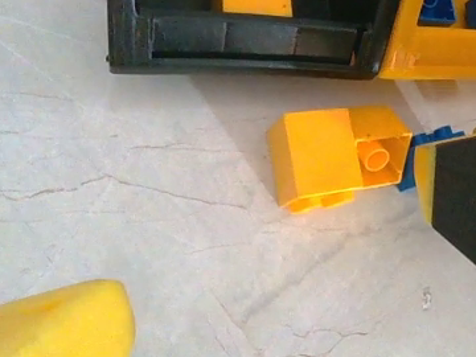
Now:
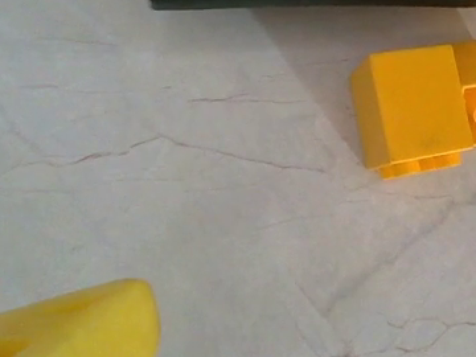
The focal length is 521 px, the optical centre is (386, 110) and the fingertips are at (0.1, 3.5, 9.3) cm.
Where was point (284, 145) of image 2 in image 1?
[211, 185]
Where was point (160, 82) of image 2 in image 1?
[109, 131]
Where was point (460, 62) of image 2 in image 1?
[354, 122]
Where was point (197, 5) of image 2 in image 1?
[149, 71]
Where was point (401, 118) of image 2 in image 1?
[307, 163]
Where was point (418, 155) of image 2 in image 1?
[320, 191]
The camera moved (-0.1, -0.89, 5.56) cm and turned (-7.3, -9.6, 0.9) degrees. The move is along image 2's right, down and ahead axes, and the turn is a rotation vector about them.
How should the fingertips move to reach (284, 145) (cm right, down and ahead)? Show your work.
In image 1: (211, 185)
Lens distortion: small
Without the rotation = (211, 185) rotated by (7.3, 9.6, -0.9) degrees = (306, 118)
Parallax in y = 118 - 145 = -27 px
Pixels from centre = 118 - 110 = 8 px
Depth = (focal length * move down - pixels from centre * move ahead) / parallax = (521 * (-0.89) - 8 * 5.56) / (-27) = (-463.69 - 44.48) / (-27) = -508.17 / (-27) = 18.8 cm
Right of the camera = (x - centre x) * depth / focal length = (284 - 386) * 18.8 / 521 = -3.7 cm
Down from the camera = (y - centre y) * depth / focal length = (145 - 110) * 18.8 / 521 = 1.3 cm
Offset = (right, down, depth) - fingertips = (-3.7, 1.3, 18.8) - (0.1, 3.5, 9.3) = (-3.8, -2.2, 9.5) cm
Would the fingertips close on that exact spot? no
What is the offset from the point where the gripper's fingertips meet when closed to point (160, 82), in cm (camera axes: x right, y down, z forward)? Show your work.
In image 1: (109, 131)
Lens distortion: small
Without the rotation = (109, 131) rotated by (7.3, 9.6, -0.9) degrees = (212, 69)
Parallax in x = 212 - 160 = 52 px
Pixels from centre = 212 - 386 = -174 px
Depth = (focal length * move right - pixels from centre * move ahead) / parallax = (521 * (-0.1) - (-174) * 5.56) / 52 = (-52.1 - (-967.44)) / 52 = 915.34 / 52 = 17.6 cm
Right of the camera = (x - centre x) * depth / focal length = (160 - 386) * 17.6 / 521 = -7.6 cm
Down from the camera = (y - centre y) * depth / focal length = (82 - 110) * 17.6 / 521 = -0.9 cm
Offset = (right, down, depth) - fingertips = (-7.6, -0.9, 17.6) - (0.1, 3.5, 9.3) = (-7.7, -4.4, 8.3) cm
Would the fingertips close on that exact spot? no
